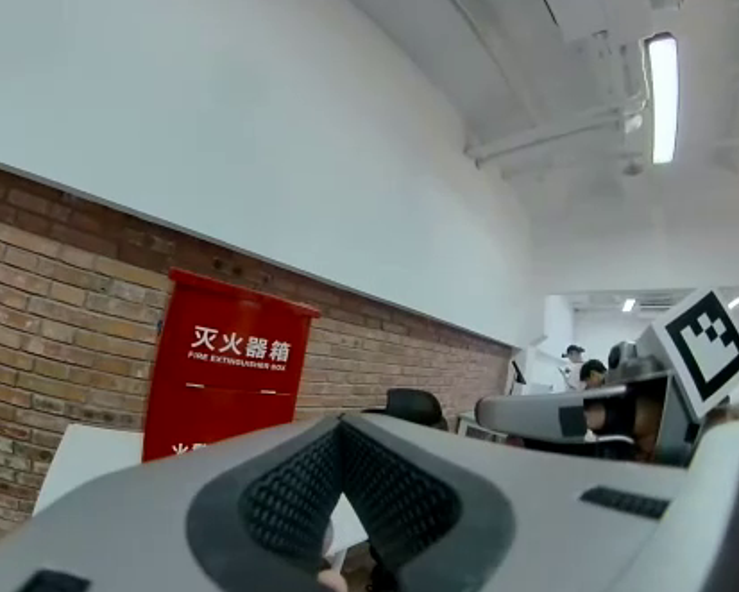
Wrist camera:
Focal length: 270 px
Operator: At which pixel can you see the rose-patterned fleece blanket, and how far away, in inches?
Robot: I'd need a view that shows the rose-patterned fleece blanket, and this one doesn't.
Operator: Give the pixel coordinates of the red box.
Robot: (219, 367)
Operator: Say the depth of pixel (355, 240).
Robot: 45.8in.
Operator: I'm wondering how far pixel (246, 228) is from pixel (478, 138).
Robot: 93.2in.
